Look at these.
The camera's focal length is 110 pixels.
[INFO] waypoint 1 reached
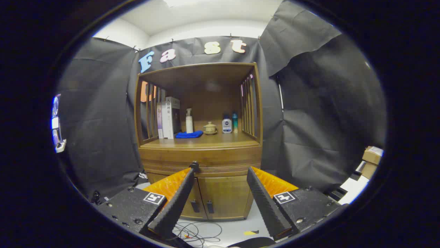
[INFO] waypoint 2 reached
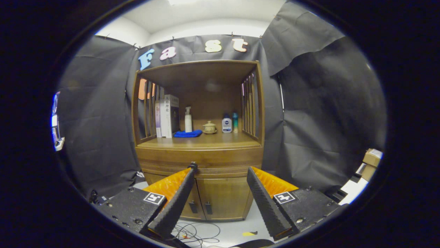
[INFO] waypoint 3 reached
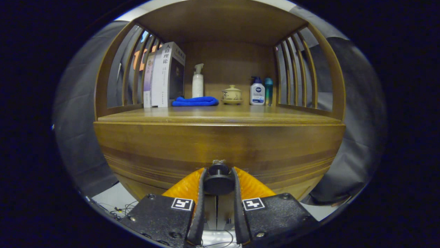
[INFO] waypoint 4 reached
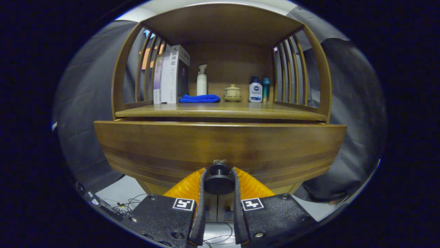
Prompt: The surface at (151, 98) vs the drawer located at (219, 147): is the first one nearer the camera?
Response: No.

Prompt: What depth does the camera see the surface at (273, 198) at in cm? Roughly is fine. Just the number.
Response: 6

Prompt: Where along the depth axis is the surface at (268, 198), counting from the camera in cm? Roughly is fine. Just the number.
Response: 6

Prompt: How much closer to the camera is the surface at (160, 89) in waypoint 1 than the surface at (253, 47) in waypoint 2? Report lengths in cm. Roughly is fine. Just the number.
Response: 34

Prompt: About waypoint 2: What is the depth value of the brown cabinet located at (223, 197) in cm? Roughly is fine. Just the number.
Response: 44

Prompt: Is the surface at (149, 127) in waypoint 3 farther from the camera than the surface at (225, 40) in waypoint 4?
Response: No.

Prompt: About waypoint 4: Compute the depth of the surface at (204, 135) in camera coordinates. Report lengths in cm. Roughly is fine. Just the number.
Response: 15

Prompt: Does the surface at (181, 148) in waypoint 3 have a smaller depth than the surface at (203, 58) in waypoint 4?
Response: Yes.

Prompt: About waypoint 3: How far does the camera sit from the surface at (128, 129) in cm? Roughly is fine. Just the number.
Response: 15

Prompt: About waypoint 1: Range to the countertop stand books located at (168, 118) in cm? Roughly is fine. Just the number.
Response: 64

